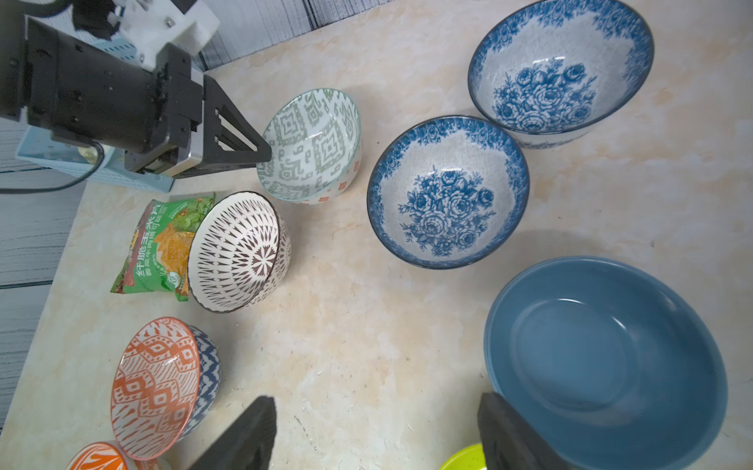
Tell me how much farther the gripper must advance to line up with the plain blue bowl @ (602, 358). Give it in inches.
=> around 2.7 in
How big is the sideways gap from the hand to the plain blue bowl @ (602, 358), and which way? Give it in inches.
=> right by 6.2 in
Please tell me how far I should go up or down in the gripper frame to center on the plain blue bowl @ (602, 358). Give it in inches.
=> down by 2.3 in
